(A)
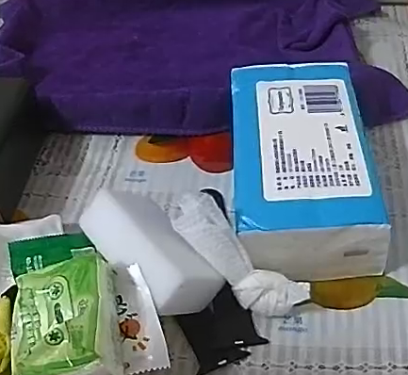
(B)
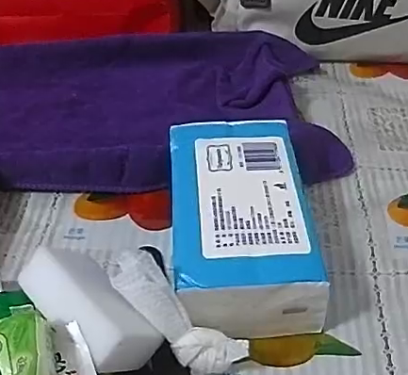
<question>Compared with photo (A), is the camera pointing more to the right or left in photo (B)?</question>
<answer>Right</answer>
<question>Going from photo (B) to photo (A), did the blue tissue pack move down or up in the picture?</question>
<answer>Up</answer>
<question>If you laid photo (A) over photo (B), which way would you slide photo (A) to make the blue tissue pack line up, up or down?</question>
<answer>Down</answer>
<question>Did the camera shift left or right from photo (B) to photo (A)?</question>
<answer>Left</answer>
